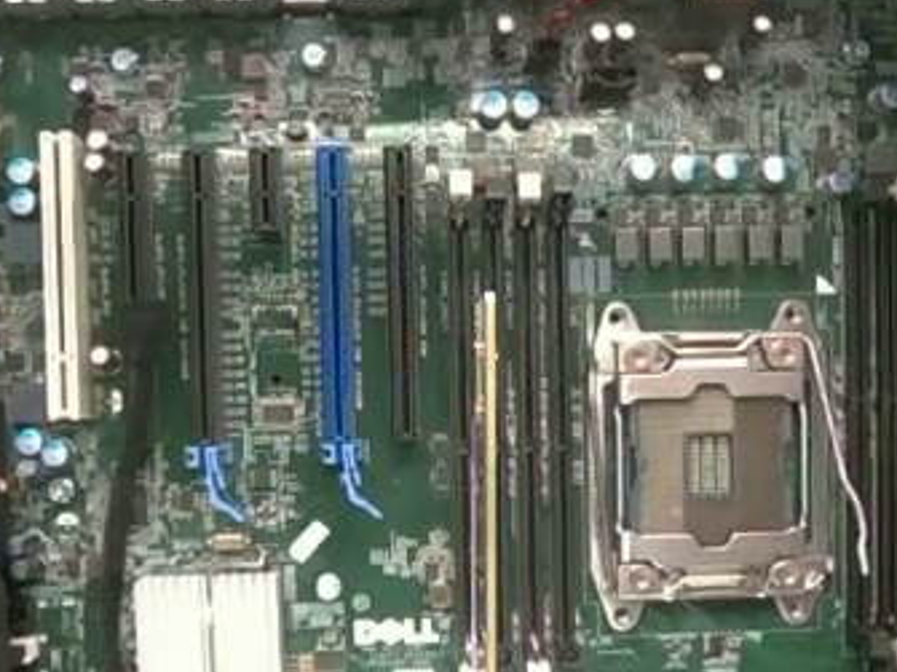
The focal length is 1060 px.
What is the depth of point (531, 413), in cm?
33.0
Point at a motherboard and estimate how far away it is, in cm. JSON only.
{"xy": [568, 408], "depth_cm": 33.0}
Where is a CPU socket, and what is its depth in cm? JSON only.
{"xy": [710, 475], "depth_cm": 33.1}
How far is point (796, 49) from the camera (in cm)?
33.1
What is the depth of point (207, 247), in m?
0.324
